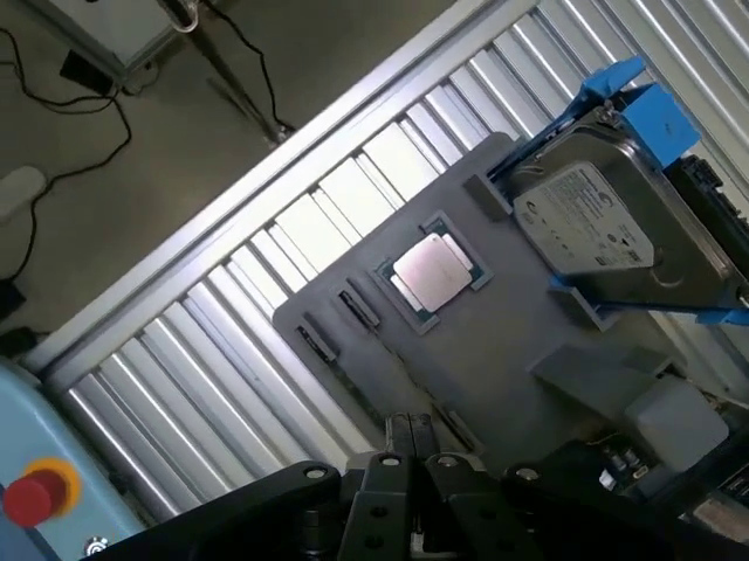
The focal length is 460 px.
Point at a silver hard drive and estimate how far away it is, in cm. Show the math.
Location: (597, 228)
Edge pixels: (547, 143), (676, 306)
Size in the image = sqrt((676 - 547)**2 + (306 - 143)**2) = 208 px
Real size ~ 9.9 cm
Distance = focal length * real size / size in the image = 460 * 9.9 / 208 = 21.9 cm
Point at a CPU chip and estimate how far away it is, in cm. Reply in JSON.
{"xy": [435, 270], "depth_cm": 30.2}
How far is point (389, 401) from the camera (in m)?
0.32
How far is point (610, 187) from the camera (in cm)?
19.5
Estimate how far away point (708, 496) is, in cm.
30.8
